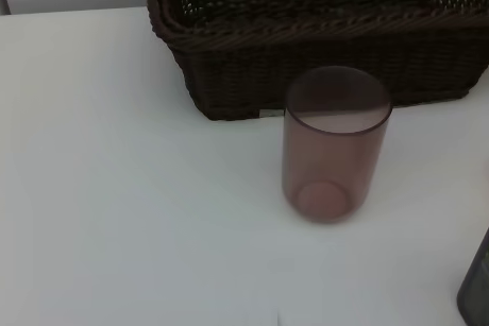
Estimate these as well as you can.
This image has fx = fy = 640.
Can u tell how long the cup at (336, 142) is
Answer: close to 11.3 centimetres
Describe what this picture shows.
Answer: A translucent pinkish-brown cup stands on a white surface in front of a dark woven basket, with part of a dark object at the right edge.
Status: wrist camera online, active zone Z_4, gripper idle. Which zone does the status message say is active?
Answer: The active zone is Z_4.
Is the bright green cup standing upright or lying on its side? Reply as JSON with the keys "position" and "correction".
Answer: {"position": "upright", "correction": "The cup is a translucent pinkish-brown, not bright green."}
the cup at (336, 142) how wide
Answer: Approximately 6.4 centimetres.
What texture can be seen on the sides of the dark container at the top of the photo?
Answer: Its sides have a woven, wicker-like texture.
